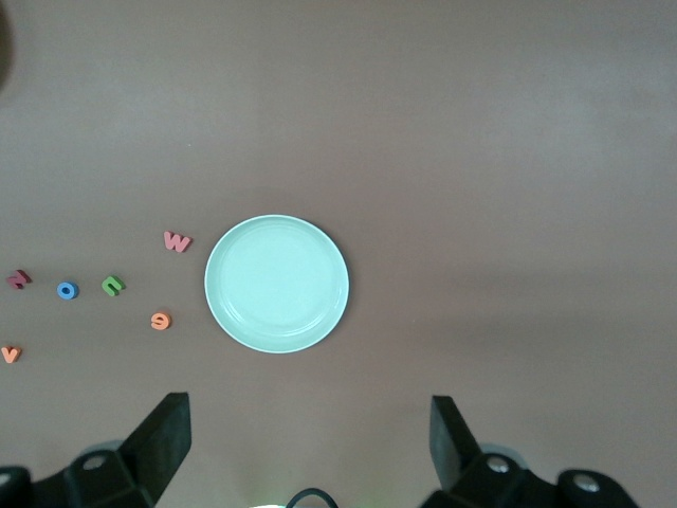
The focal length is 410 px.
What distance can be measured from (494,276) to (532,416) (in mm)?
236

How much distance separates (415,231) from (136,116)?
40.9 centimetres

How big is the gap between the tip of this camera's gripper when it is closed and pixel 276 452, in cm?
55.3

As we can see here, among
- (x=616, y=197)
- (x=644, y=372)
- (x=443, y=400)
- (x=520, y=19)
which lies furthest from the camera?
(x=644, y=372)

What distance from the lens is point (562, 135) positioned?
1.800 ft

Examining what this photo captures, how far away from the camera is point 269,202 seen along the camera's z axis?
56.8 centimetres

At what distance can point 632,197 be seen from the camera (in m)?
0.564

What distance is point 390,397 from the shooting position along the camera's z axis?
626mm

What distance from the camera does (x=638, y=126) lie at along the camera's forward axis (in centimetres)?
54.6

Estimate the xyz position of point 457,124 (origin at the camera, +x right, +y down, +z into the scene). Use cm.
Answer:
(15.6, -17.6, 54.7)

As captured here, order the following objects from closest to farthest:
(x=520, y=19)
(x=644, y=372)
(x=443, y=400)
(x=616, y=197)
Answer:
(x=443, y=400) → (x=520, y=19) → (x=616, y=197) → (x=644, y=372)

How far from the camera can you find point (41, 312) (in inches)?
23.72

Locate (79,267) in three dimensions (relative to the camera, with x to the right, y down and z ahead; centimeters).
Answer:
(-37.9, 1.7, 58.9)

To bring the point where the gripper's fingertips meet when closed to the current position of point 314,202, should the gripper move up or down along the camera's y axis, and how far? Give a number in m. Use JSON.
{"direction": "up", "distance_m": 0.133}

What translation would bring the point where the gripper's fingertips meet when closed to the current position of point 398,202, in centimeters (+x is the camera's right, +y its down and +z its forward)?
(9.0, -13.3, 40.4)

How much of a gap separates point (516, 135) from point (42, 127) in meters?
0.642

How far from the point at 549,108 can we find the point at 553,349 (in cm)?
34.6

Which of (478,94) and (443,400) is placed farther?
(478,94)

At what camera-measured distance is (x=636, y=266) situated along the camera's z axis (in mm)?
583

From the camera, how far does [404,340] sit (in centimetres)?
60.7

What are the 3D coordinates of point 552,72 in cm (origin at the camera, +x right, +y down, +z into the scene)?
(27.8, -24.1, 53.3)

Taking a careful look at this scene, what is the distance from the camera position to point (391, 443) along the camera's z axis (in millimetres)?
642

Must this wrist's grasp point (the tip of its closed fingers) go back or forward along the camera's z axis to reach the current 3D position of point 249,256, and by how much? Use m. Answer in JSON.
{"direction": "forward", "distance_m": 0.414}

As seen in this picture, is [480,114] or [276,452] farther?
[276,452]

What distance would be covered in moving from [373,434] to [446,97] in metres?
0.507

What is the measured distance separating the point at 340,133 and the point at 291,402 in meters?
0.405

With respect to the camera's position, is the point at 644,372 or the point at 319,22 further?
the point at 644,372
